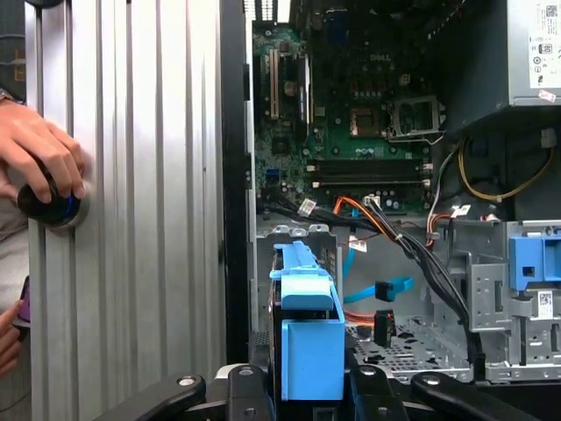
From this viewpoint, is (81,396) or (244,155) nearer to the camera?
(244,155)

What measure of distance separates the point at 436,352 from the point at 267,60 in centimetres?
39.6

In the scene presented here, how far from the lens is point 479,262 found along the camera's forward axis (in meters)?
0.348

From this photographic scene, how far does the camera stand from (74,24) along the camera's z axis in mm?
464

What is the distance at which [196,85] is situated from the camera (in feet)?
1.530

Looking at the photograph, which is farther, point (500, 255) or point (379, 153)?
point (379, 153)

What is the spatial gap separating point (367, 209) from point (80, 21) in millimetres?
456

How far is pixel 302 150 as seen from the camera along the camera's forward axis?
449 mm

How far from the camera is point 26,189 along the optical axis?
407 millimetres

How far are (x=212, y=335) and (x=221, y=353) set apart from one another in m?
0.026

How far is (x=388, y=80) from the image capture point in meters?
0.449

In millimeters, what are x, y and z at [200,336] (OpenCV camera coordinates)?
(-105, 163, 465)

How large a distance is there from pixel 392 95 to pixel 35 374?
1.961ft

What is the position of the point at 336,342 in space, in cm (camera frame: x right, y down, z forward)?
(1.9, 4.2, 11.3)

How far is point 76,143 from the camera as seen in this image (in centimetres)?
44.2

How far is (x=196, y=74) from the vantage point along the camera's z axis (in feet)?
1.530

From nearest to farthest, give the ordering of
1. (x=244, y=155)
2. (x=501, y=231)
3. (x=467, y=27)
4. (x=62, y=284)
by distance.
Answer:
(x=244, y=155), (x=501, y=231), (x=467, y=27), (x=62, y=284)

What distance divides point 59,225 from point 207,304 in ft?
0.706

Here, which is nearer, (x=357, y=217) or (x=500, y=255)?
(x=500, y=255)

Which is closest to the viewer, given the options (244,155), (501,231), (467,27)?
(244,155)

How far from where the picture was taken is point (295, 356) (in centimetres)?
11.3

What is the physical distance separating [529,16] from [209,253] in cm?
42.4

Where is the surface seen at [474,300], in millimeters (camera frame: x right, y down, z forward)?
(175, 76, 307)
